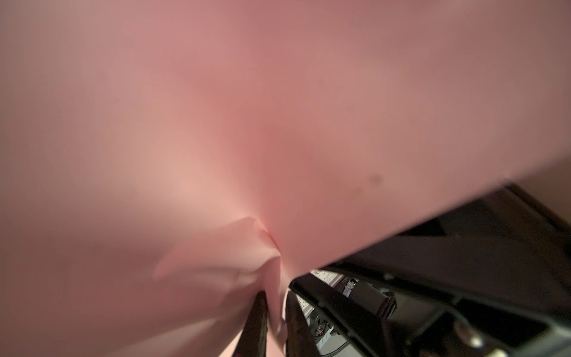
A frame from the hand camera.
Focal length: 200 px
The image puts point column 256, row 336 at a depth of 67 mm.
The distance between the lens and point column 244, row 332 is 69 mm.
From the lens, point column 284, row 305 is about 91 mm away.
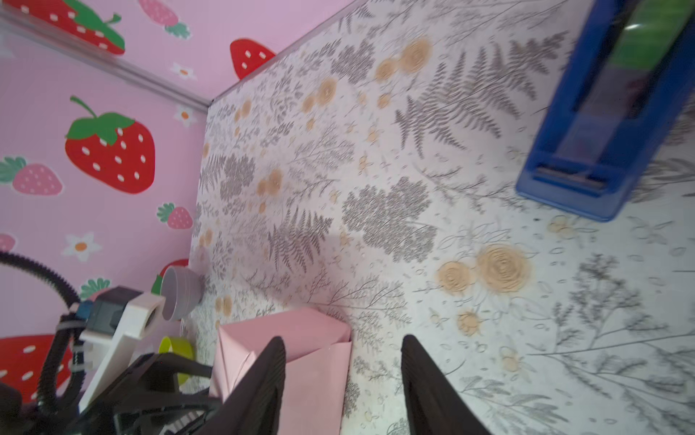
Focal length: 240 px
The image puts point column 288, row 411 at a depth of 226 mm.
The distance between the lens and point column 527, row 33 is 220 mm.
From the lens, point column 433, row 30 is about 281 mm away.
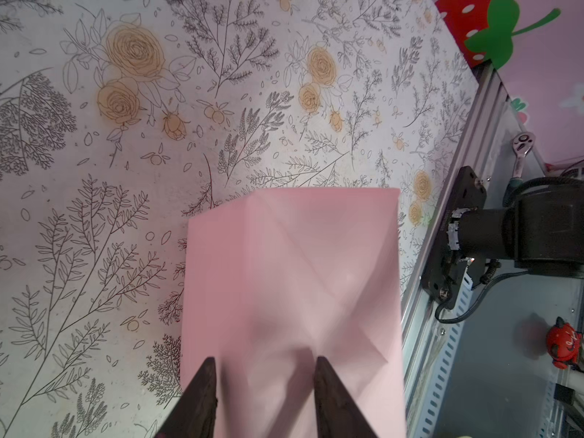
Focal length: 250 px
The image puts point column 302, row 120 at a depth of 261 mm.
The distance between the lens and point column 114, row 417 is 156 mm.
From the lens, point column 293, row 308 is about 88 mm away.
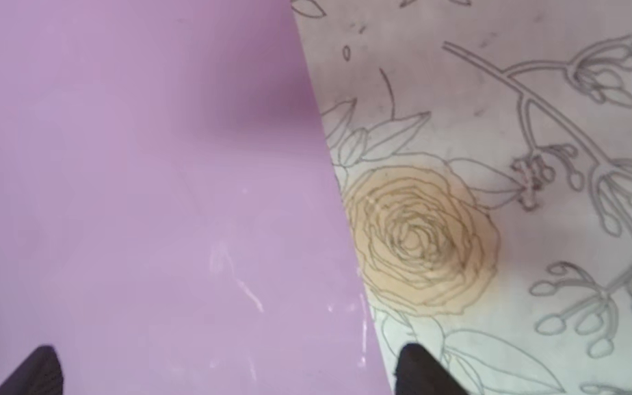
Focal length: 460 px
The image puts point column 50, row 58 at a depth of 143 mm.
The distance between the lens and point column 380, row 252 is 131 mm.
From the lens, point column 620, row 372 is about 124 mm away.
